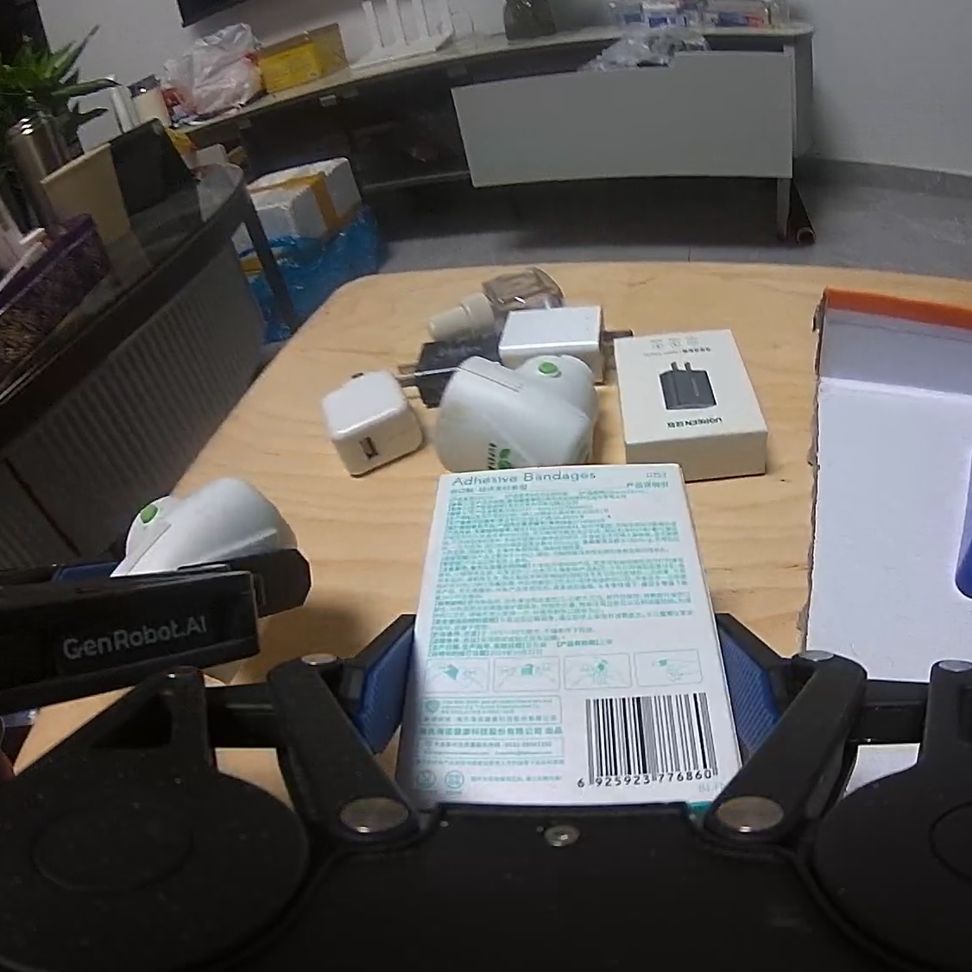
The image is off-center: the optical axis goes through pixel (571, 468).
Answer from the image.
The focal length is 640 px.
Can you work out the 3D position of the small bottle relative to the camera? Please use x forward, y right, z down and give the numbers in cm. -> 33.5, -3.2, -9.2
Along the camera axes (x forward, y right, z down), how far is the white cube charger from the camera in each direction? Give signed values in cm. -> 27.7, -8.6, -2.1
